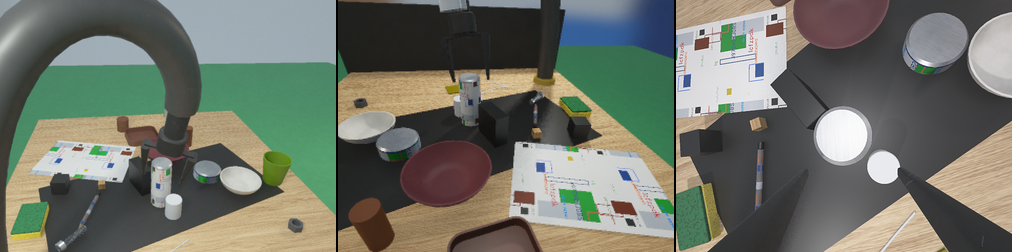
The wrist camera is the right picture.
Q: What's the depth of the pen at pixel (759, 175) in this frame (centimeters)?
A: 28.2
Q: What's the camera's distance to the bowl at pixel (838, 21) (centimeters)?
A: 29.3
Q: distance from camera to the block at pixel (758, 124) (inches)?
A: 11.1
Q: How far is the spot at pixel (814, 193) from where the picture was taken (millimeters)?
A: 271
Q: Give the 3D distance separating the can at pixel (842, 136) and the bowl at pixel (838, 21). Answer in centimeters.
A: 25.6
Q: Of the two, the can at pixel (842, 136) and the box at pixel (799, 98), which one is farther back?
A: box
